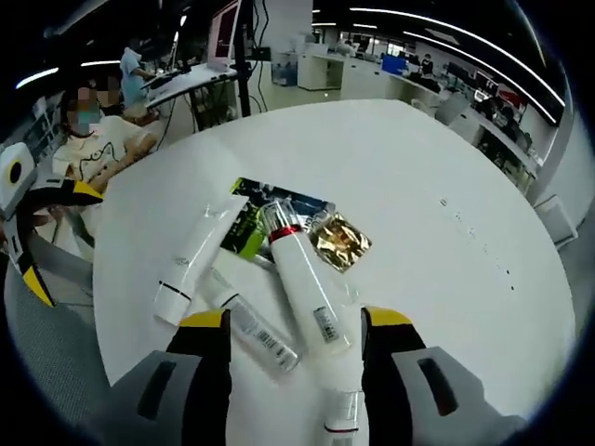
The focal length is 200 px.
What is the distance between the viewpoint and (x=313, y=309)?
0.492ft

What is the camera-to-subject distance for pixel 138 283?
19.0cm

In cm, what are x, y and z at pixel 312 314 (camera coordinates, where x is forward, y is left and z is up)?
(14.8, -1.5, -7.4)

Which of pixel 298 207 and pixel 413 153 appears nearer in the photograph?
pixel 298 207

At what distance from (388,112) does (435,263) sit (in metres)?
0.577

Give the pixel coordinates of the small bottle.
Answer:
(342, 413)

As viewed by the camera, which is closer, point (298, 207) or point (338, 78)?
point (298, 207)

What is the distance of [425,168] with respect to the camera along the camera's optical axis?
13.73 inches

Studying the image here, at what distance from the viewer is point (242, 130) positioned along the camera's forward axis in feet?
1.393

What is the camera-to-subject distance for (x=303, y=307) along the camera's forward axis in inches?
6.09

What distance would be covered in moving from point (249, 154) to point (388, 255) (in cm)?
29.7

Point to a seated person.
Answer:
(88, 139)

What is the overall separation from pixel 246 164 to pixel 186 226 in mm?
153

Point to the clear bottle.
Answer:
[250,325]

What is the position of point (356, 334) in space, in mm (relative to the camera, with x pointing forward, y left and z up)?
(169, -62, -112)

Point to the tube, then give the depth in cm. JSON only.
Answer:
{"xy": [190, 260], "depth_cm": 18.7}

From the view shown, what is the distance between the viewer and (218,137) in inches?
15.96

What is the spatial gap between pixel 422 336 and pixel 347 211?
0.638ft

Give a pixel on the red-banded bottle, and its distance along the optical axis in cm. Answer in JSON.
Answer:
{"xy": [303, 283], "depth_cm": 16.5}

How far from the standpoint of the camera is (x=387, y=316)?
8.1 centimetres

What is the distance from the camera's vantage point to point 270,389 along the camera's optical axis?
0.134m
